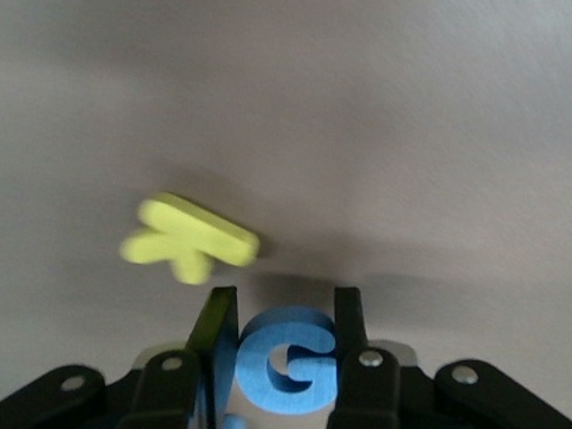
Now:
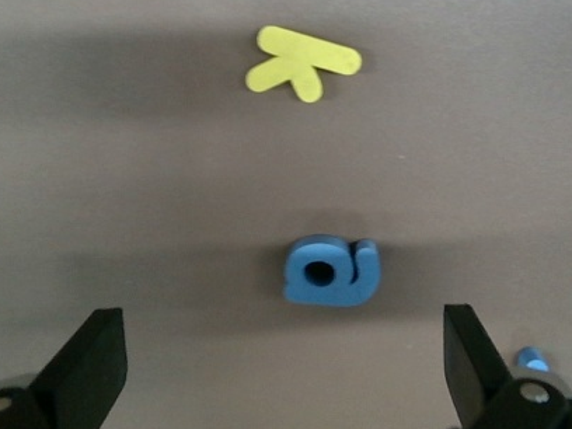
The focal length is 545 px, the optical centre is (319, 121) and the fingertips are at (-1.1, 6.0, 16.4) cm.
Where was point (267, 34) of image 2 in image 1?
[152, 207]
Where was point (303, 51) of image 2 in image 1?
[190, 231]
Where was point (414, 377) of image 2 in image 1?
out of view
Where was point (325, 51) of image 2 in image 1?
[214, 236]
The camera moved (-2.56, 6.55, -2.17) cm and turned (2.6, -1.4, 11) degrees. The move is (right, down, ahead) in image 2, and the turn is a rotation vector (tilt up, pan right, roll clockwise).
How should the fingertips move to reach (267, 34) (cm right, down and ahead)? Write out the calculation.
Same point in image 1: (152, 207)
Lens distortion: small
With the camera's turn undone = (152, 207) rotated by (-2.6, 1.4, -11) degrees = (187, 261)
Parallax in y = 261 − 34 = 227 px
Pixels from centre = 261 − 121 = 140 px
Depth = (focal length × move down − pixels from centre × move ahead) / parallax = (545 × 6.55 − 140 × (-2.17)) / 227 = (3569.75 − (-303.8)) / 227 = 3873.55 / 227 = 17.1 cm
Right of the camera = (x − centre x) × depth / focal length = (267 − 319) × 17.1 / 545 = -1.6 cm
Down from the camera = (y − centre y) × depth / focal length = (34 − 121) × 17.1 / 545 = -2.7 cm
From the fingertips = (right, down, depth) − fingertips = (-1.6, -2.7, 17.1) − (-1.1, 6.0, 16.4) = (-0.5, -8.7, 0.7) cm
Between the fingers? no
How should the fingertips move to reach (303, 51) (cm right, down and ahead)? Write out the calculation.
Same point in image 1: (190, 231)
Lens distortion: small
With the camera's turn undone = (190, 231) rotated by (-2.6, 1.4, -11) degrees = (228, 278)
Parallax in y = 278 − 51 = 227 px
Pixels from centre = 278 − 121 = 157 px
Depth = (focal length × move down − pixels from centre × move ahead) / parallax = (545 × 6.55 − 157 × (-2.17)) / 227 = (3569.75 − (-340.69)) / 227 = 3910.44 / 227 = 17.2 cm
Right of the camera = (x − centre x) × depth / focal length = (303 − 319) × 17.2 / 545 = -0.5 cm
Down from the camera = (y − centre y) × depth / focal length = (51 − 121) × 17.2 / 545 = -2.2 cm
From the fingertips = (right, down, depth) − fingertips = (-0.5, -2.2, 17.2) − (-1.1, 6.0, 16.4) = (0.6, -8.2, 0.8) cm
Between the fingers? no
